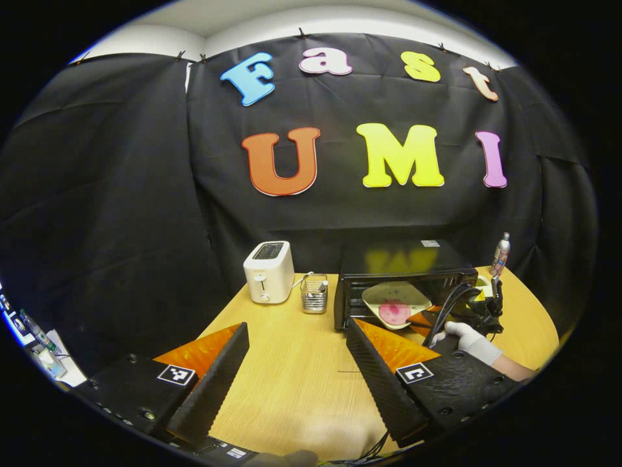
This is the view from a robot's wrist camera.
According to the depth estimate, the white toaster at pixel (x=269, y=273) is 55.8 cm from the camera.
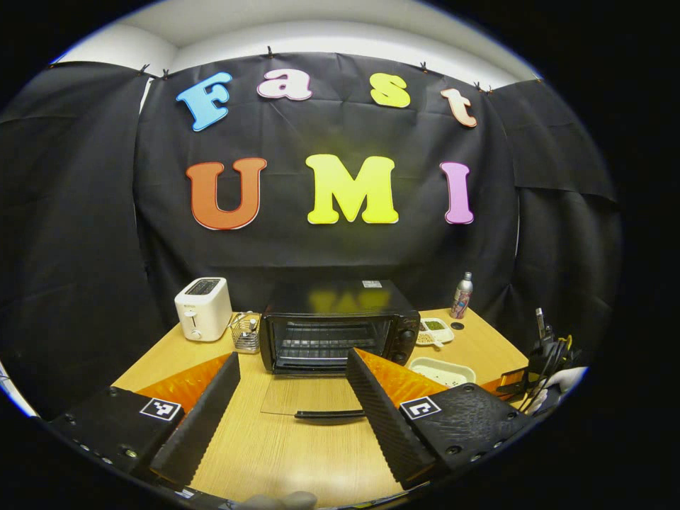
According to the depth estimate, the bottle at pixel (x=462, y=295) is 68.6 cm from the camera.
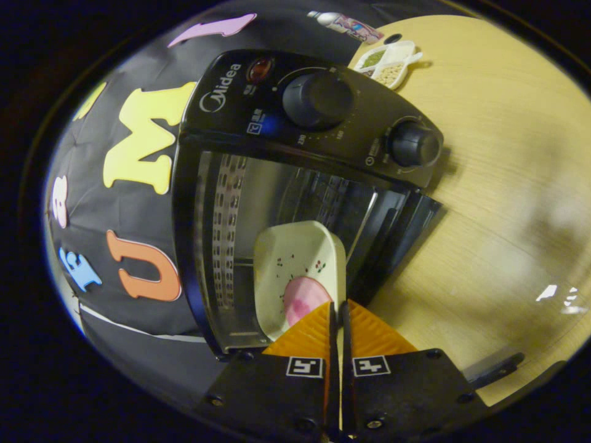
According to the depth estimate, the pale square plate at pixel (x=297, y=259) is 18.1 cm from the camera.
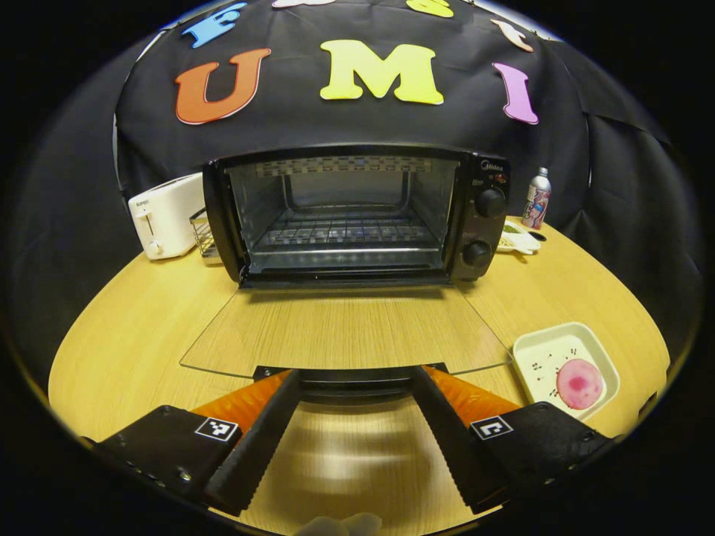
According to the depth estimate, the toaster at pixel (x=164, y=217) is 31.4 cm from the camera.
